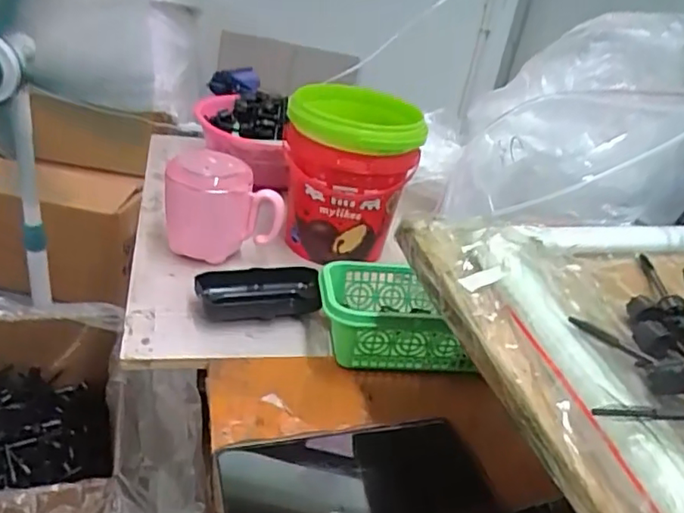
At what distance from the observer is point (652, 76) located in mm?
663

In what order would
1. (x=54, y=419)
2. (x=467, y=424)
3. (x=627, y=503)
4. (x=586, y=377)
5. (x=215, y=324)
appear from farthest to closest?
(x=54, y=419) > (x=215, y=324) > (x=467, y=424) > (x=586, y=377) > (x=627, y=503)

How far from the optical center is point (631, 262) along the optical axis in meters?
0.388

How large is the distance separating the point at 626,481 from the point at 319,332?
1.040ft

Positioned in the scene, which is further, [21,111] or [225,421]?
[21,111]

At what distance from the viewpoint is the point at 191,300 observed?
504mm

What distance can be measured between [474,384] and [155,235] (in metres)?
0.349

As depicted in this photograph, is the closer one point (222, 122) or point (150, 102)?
point (222, 122)

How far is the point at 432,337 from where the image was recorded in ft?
1.467

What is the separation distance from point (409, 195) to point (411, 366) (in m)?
0.314

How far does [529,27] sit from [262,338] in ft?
4.937

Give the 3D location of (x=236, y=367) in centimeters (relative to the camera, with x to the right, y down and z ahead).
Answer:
(-8.1, 8.5, 44.9)

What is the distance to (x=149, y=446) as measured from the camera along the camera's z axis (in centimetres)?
87.4

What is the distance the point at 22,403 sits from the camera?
2.782 feet

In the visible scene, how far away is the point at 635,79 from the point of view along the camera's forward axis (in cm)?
66.5

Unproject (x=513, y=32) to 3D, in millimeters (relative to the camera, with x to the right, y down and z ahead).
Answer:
(501, -654, 1707)

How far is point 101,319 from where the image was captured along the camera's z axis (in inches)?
34.16

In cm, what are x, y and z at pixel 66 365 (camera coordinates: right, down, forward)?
(-42.4, 16.8, 89.9)

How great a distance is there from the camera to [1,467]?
758 millimetres

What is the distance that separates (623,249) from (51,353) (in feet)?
2.682

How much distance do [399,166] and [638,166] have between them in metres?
0.205

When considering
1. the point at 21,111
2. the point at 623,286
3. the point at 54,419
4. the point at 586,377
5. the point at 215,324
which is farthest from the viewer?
the point at 21,111
